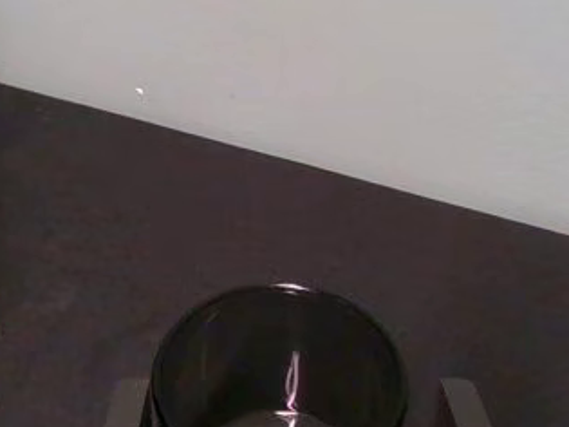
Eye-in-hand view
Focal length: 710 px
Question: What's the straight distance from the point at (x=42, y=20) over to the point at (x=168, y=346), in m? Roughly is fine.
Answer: Approximately 0.30 metres

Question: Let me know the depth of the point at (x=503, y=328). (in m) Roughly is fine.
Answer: Approximately 0.29 metres

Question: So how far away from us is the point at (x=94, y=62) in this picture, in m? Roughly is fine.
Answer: Approximately 0.42 metres

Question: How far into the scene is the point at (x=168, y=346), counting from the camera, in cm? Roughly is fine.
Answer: Approximately 20 centimetres

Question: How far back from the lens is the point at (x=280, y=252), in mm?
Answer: Approximately 323 millimetres

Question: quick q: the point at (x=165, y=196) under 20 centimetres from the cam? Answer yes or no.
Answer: No

